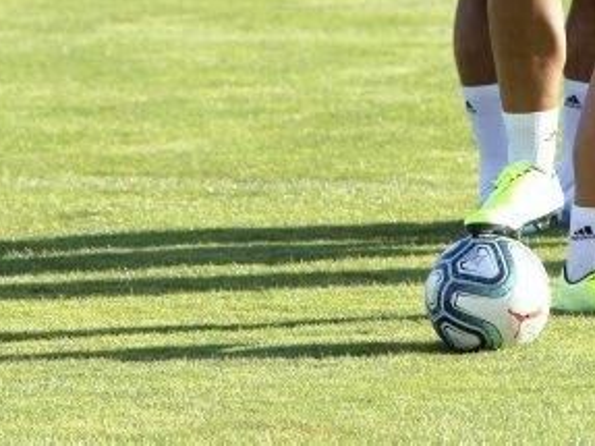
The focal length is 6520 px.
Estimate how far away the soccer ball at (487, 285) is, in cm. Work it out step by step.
Opposite edges: (424, 292), (551, 292)
Real size: about 26.5 cm
Size in the image = 551 - 424 = 127 px
Depth = focal length * real size / size in the image = 6520 * 26.5 / 127 = 1360.5 cm
